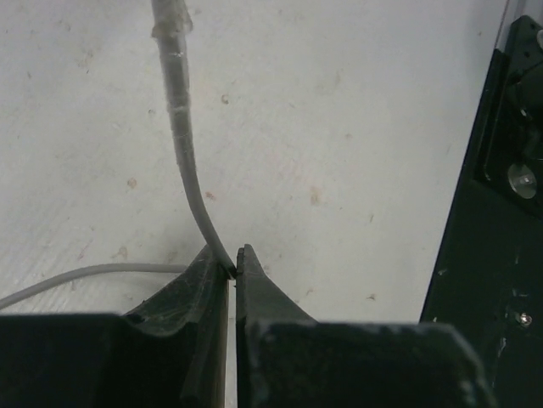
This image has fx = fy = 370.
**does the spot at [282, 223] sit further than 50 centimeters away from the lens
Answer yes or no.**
no

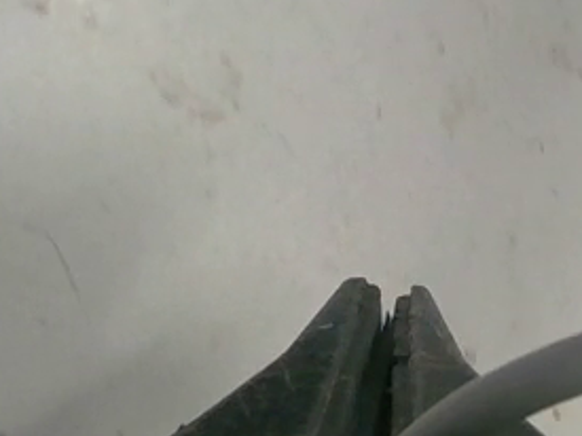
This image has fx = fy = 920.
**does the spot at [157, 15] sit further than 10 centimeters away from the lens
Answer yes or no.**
yes

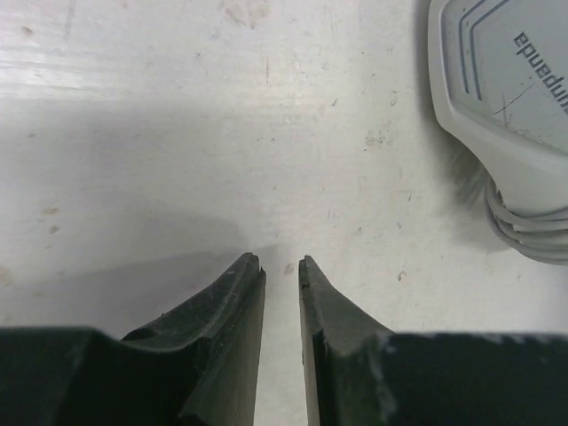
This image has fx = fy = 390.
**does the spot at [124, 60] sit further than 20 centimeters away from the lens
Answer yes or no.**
no

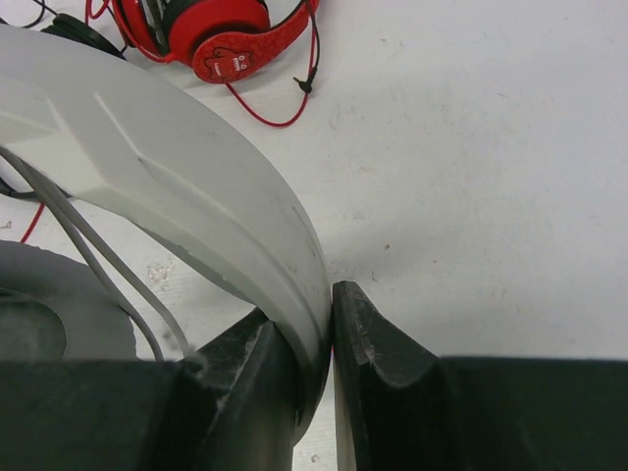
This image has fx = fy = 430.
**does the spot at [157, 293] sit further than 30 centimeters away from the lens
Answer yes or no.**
yes

